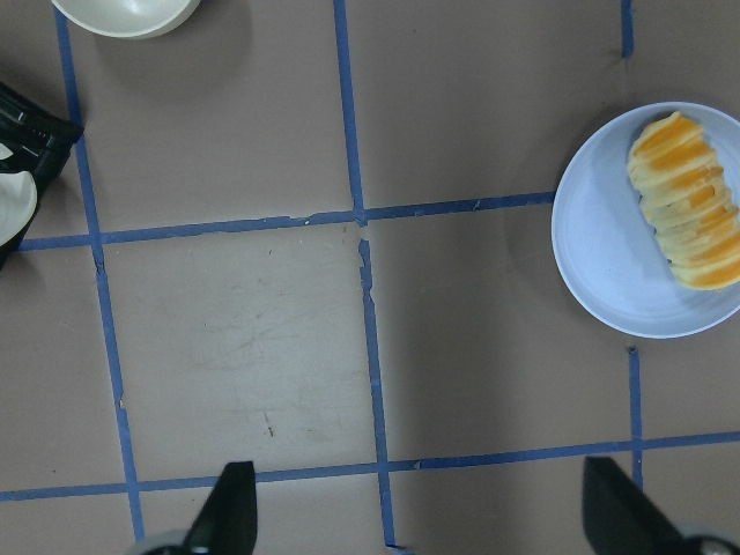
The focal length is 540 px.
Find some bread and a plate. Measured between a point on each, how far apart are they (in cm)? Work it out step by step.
Bread: at (688, 199), depth ≈ 43.0 cm
Plate: at (601, 250), depth ≈ 47.9 cm
Difference in the image plane ≈ 6.2 cm
Depth difference = 47.9 - 43.0 = 4.9 cm
Distance = sqrt(difference in the image plane^2 + depth difference^2) = sqrt(6.2^2 + 4.9^2) = 7.9 cm
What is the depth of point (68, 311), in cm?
49.3
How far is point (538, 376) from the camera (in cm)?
49.8
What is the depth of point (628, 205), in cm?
47.4
